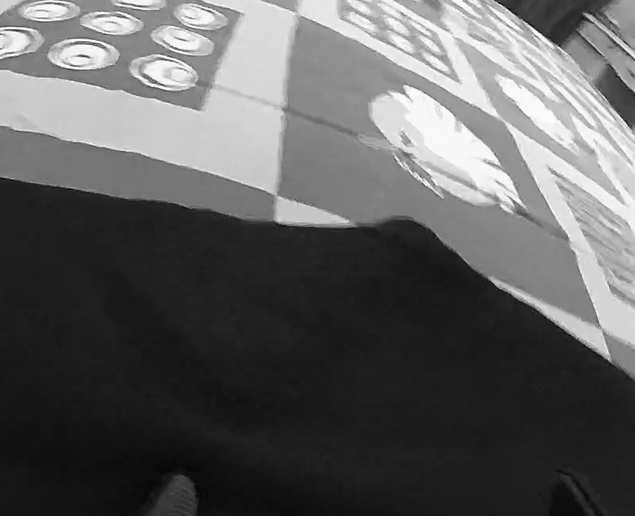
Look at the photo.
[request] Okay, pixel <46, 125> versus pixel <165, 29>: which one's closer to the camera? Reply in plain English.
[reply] Between pixel <46, 125> and pixel <165, 29>, the one closer to the camera is pixel <46, 125>.
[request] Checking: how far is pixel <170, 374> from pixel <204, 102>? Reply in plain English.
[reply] The Euclidean distance from pixel <170, 374> to pixel <204, 102> measures 15.0 cm.
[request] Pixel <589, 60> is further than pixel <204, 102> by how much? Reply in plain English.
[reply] The camera's distance to pixel <589, 60> is greater than its distance to pixel <204, 102> by 221.2 cm.
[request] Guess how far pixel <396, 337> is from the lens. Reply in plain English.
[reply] The range from the camera to pixel <396, 337> is 16.2 cm.
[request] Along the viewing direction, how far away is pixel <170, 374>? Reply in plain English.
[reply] The distance from the camera to pixel <170, 374> is 11.9 cm.
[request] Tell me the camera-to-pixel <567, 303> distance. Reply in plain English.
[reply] Looking through the camera, pixel <567, 303> is about 26.6 cm away.
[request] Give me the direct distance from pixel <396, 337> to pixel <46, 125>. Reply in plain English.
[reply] Straight-line distance, pixel <396, 337> to pixel <46, 125>: 16.4 cm.
